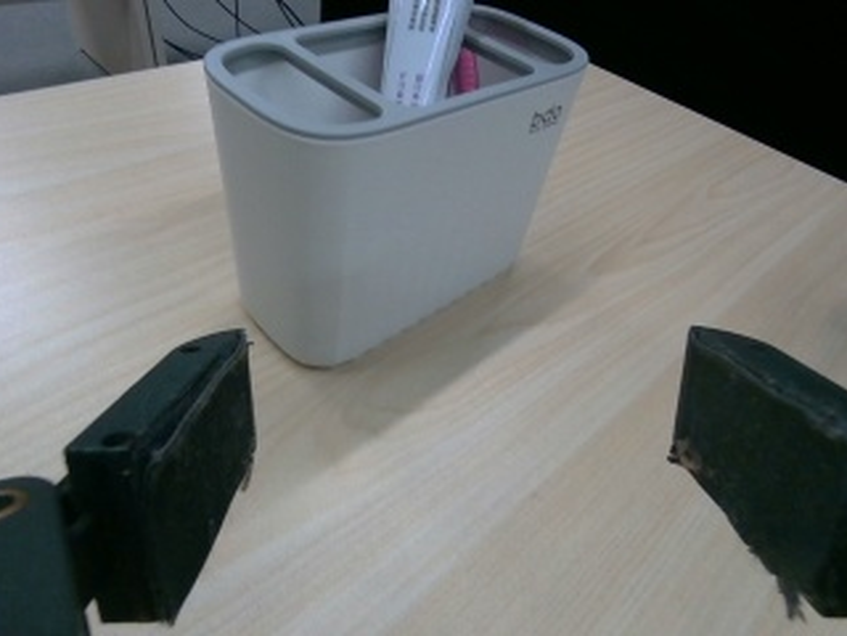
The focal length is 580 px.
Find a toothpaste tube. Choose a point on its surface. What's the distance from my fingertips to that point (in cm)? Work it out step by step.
Where the fingertips would meet: at (469, 356), depth ~ 11.4 cm
Toothpaste tube: at (414, 38), depth ~ 22.4 cm
Forward = object depth - fingertip depth = 22.4 - 11.4 = 11.0 cm
Right of the fingertips ~ -1.2 cm
Down from the fingertips ~ -11.7 cm
Straight-line distance = sqrt(forward**2 + right**2 + down**2) = sqrt(11.0**2 + (-1.2)**2 + (-11.7)**2) = 16.1 cm
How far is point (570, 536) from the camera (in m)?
0.21
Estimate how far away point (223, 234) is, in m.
0.30
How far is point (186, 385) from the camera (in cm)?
7.8
